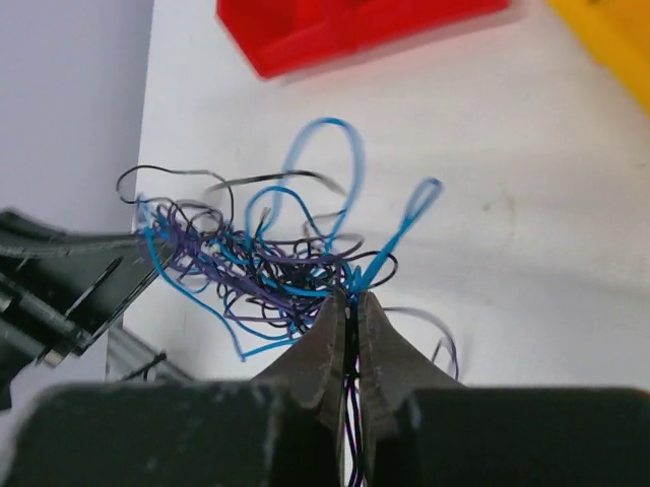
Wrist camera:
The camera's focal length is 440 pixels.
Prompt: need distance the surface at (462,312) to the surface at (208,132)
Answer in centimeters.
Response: 39.4

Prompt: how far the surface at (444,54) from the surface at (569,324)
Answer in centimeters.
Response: 20.0

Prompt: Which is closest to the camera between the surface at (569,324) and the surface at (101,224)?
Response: surface at (569,324)

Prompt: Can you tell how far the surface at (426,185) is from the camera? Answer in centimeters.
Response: 31.1

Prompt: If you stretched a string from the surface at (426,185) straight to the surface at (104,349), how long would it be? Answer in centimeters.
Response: 69.2

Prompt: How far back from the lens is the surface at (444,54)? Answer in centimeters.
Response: 30.6

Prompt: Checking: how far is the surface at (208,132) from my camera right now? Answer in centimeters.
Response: 54.6

